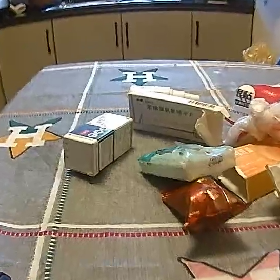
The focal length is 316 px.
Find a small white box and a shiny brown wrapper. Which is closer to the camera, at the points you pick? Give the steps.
Small white box: at (97, 147), depth ~ 28.0 cm
Shiny brown wrapper: at (205, 203), depth ~ 21.3 cm
Comparison: 21.3 < 28.0
Answer: shiny brown wrapper
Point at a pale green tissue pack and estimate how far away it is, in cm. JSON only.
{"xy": [187, 161], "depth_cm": 24.2}
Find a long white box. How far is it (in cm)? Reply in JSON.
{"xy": [172, 111], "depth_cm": 33.8}
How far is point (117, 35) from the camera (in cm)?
151.3
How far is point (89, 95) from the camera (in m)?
0.485
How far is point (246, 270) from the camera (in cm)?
20.4
